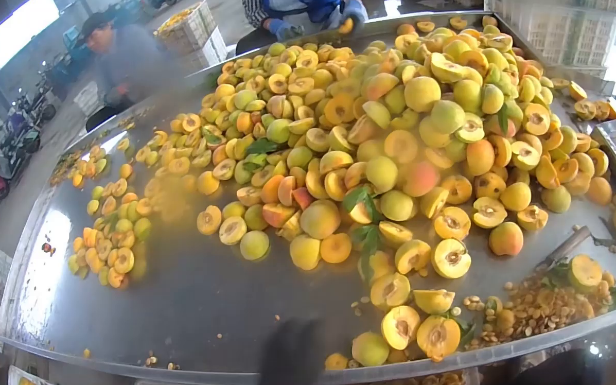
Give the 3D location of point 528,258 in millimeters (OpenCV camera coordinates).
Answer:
(366, 104, 432)

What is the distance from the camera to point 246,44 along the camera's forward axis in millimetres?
1314

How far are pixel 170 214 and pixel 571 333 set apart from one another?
858 millimetres

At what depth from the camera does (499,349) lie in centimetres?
31.8

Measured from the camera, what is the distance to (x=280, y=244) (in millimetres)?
608

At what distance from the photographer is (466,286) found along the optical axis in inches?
17.40

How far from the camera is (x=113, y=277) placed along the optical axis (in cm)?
69.0

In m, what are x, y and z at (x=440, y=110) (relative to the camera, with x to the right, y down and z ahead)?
(0.202, -0.135, 0.460)

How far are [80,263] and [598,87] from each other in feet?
5.543

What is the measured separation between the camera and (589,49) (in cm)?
79.3

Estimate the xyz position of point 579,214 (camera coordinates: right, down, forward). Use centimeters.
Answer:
(50.7, 2.5, 43.7)

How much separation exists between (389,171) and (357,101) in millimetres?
197

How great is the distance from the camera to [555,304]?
32.9 centimetres

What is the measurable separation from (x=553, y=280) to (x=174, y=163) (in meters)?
0.920

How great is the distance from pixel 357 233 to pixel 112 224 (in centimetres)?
69.6

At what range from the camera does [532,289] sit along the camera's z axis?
37.6cm

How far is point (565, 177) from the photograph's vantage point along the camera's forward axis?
17.86 inches
